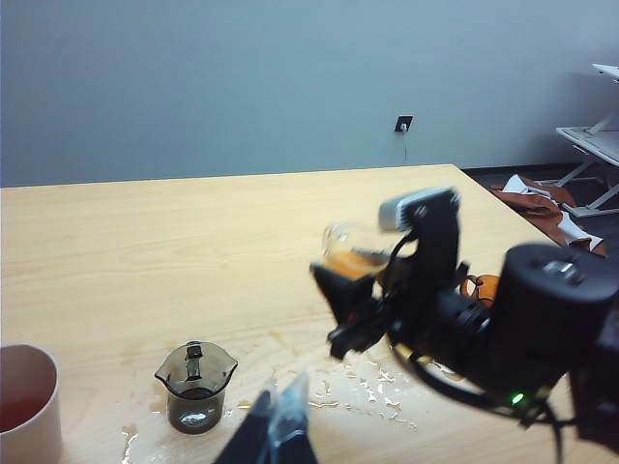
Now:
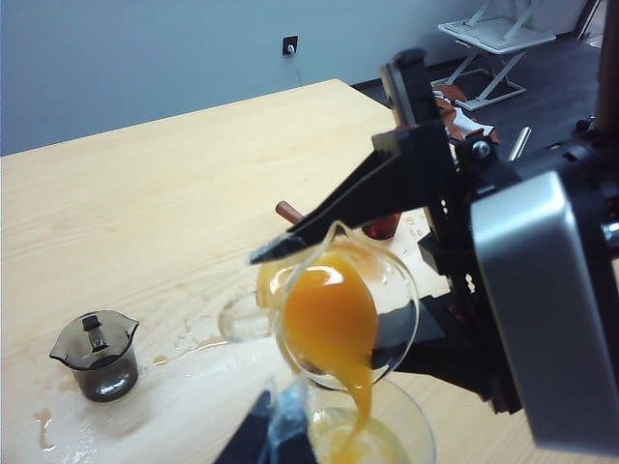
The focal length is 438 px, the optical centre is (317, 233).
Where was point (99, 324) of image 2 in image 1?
[201, 355]
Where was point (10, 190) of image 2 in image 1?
[146, 212]
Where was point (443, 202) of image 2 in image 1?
moved
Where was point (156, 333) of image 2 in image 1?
[244, 377]
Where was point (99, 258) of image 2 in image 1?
[208, 290]
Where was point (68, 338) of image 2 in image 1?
[171, 361]
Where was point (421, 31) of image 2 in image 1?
[537, 130]
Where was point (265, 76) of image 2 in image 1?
[373, 148]
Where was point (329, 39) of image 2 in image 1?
[442, 124]
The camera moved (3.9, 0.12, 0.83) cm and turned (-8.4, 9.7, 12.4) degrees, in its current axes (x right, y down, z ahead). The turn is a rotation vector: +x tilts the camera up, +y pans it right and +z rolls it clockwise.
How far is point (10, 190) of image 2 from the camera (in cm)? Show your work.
Same point in image 1: (146, 212)
Lens distortion: small
Without the rotation = (146, 212) rotated by (8.4, -9.7, -12.4) degrees = (43, 192)
Disparity in x = 43 − 10 = 33 px
Pixels from centre = 43 − 317 = -274 px
Depth = (focal length × move right − pixels from centre × move ahead) ÷ disparity = (438 × 3.9 − (-274) × 0.83) ÷ 33 = (1708.2 − (-227.42)) ÷ 33 = 1935.62 ÷ 33 = 58.7 cm
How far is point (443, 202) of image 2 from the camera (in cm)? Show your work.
Same point in image 1: it moved, so can't triangulate
Depth ≈ 17.7 cm
